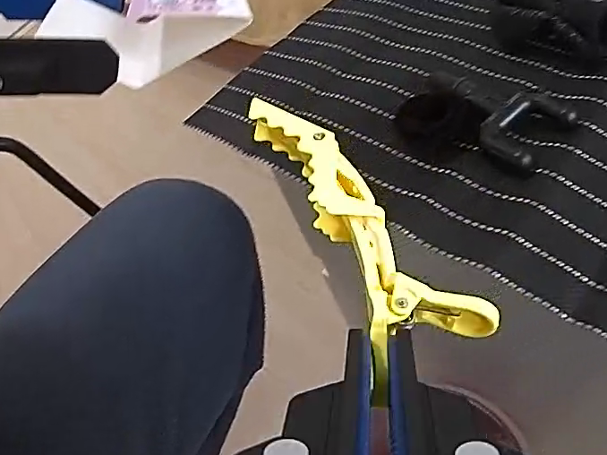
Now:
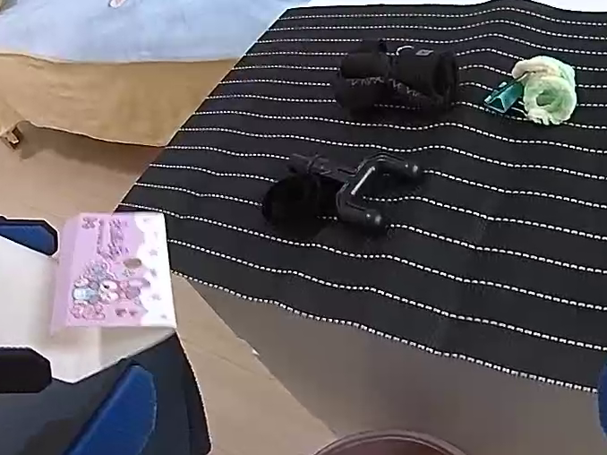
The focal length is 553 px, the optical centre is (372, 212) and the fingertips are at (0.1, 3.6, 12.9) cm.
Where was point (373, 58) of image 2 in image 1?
out of view
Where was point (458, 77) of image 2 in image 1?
out of view
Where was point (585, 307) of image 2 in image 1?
out of view
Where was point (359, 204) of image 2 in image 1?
[506, 139]
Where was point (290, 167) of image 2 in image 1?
[430, 84]
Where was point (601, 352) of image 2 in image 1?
out of view
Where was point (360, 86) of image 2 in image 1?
[520, 16]
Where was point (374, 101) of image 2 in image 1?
[528, 37]
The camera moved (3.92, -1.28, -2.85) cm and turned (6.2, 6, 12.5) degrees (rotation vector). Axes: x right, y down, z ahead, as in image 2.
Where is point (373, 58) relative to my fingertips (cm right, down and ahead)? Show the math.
In image 1: out of view, so can't triangulate
Depth ≈ 34.7 cm
Right of the camera ≈ 0.1 cm
Down from the camera ≈ -9.9 cm
From the fingertips = (right, down, depth) - fingertips = (0.1, -9.9, 34.7) - (0.1, 3.6, 12.9) = (0.0, -13.5, 21.8) cm
Would the fingertips close on that exact spot? no
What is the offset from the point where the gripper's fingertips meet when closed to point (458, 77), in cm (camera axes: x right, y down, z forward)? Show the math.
In image 1: out of view, so can't triangulate
Depth ≈ 34.3 cm
Right of the camera ≈ 5.5 cm
Down from the camera ≈ -8.6 cm
From the fingertips = (right, down, depth) - fingertips = (5.5, -8.6, 34.3) - (0.1, 3.6, 12.9) = (5.4, -12.2, 21.4) cm
Would the fingertips close on that exact spot? no
